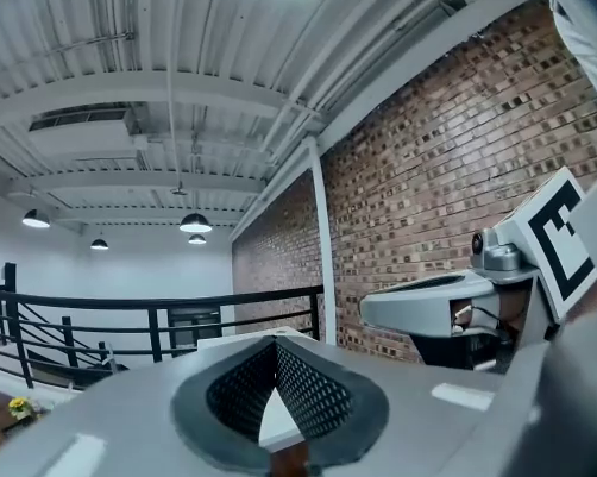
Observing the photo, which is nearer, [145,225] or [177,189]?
[177,189]

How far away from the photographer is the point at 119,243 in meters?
4.227

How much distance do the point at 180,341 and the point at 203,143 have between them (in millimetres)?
7029

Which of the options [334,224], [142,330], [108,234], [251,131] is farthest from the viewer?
[108,234]

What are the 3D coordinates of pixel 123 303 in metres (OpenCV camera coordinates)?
(-1.270, 0.469, 0.896)

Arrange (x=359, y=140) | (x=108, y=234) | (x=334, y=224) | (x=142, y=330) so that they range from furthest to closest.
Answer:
(x=108, y=234), (x=334, y=224), (x=359, y=140), (x=142, y=330)

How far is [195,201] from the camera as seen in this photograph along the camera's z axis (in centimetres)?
416.3

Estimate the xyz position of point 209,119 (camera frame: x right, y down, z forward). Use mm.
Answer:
(-1058, -1517, 1866)

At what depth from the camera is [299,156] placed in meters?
2.109

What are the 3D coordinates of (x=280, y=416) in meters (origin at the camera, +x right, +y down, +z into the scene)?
(-0.034, 0.482, 0.354)

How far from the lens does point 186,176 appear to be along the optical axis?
2779 millimetres

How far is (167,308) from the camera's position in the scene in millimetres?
1068

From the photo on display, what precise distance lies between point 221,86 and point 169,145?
1.053 metres

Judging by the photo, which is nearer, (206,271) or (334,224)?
(334,224)

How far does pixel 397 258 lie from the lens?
1207 millimetres

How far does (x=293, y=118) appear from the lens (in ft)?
5.783

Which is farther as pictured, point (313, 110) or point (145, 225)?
point (145, 225)

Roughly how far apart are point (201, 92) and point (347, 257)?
1997 mm

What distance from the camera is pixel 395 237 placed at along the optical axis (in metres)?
1.236

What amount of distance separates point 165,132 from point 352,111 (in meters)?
2.148

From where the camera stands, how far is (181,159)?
2501mm

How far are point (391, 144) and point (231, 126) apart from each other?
6.326 feet

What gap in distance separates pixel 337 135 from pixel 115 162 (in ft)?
11.067
